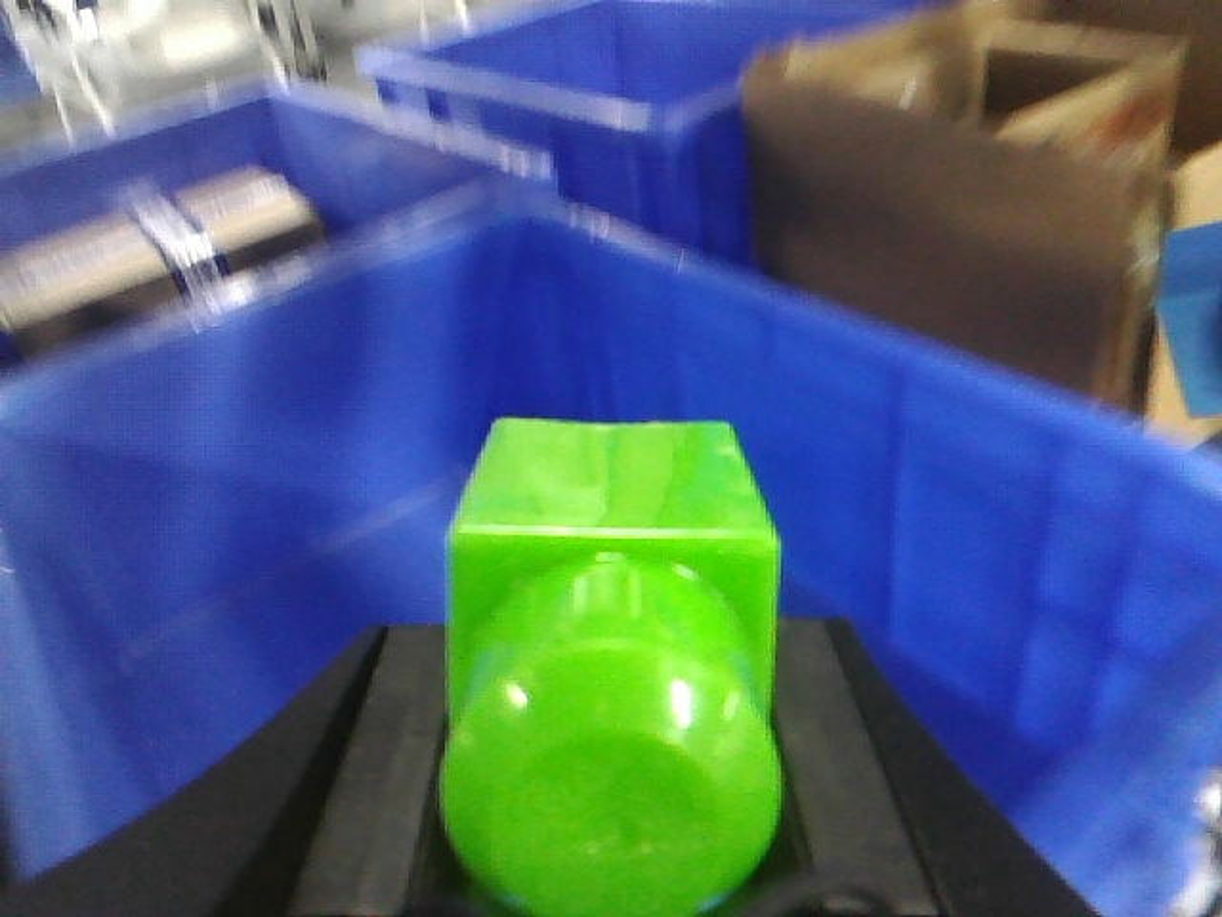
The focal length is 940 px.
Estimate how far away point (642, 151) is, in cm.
66.8
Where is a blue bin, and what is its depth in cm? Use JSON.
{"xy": [936, 518], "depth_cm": 38.5}
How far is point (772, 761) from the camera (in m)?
0.09
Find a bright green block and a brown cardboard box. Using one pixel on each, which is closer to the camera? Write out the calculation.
Bright green block: pixel (615, 505), depth ~ 10.0 cm
Brown cardboard box: pixel (955, 191), depth ~ 52.1 cm
Comparison: 10.0 < 52.1
Closer to the camera: bright green block
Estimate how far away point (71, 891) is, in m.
0.07
